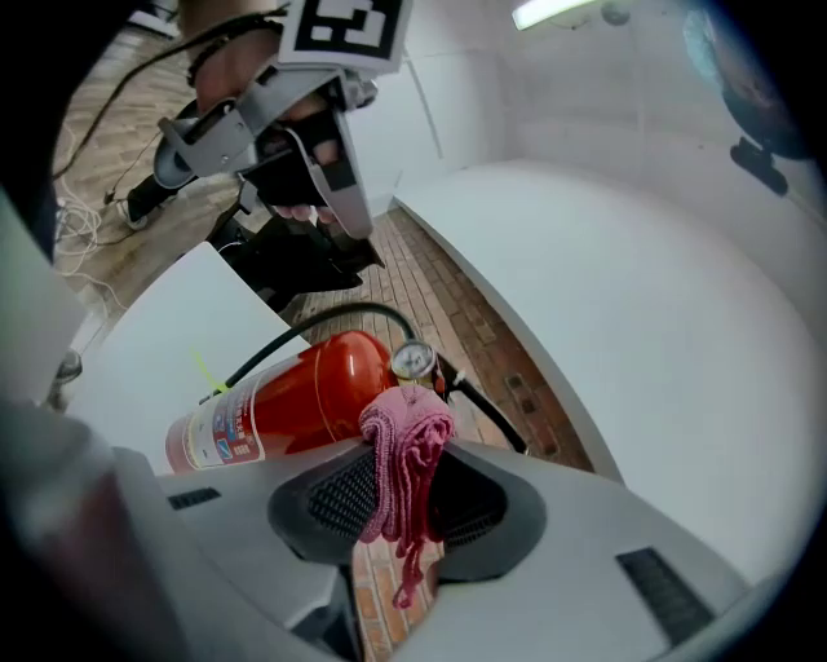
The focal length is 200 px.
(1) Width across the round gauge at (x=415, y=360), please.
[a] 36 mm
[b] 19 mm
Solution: a
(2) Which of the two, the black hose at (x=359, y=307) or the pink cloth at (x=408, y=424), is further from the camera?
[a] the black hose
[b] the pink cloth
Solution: a
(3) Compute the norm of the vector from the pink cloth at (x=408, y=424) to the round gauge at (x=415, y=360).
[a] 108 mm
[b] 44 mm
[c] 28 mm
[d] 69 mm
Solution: d
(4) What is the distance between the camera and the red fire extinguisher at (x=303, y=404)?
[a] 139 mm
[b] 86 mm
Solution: a
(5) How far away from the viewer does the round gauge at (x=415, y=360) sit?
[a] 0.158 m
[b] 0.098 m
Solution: a
